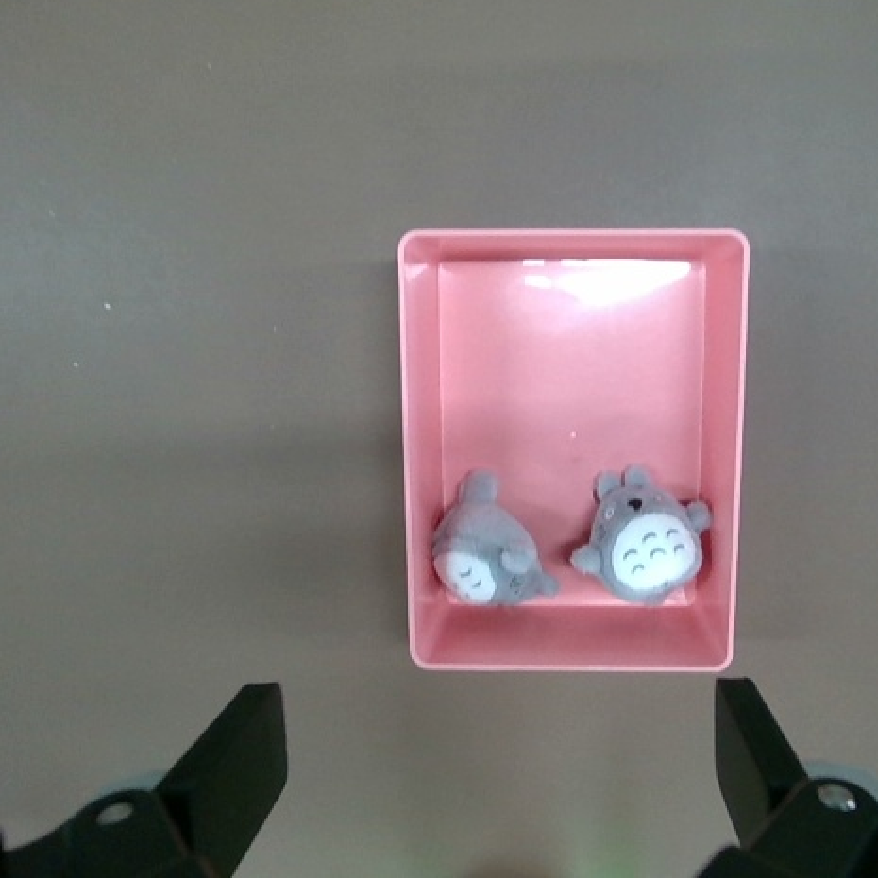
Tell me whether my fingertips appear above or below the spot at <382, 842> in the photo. above
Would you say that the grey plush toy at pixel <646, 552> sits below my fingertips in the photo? no
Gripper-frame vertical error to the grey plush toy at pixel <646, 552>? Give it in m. down: 0.081 m
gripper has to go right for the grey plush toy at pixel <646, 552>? yes
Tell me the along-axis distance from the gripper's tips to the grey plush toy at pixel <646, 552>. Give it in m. 0.387 m
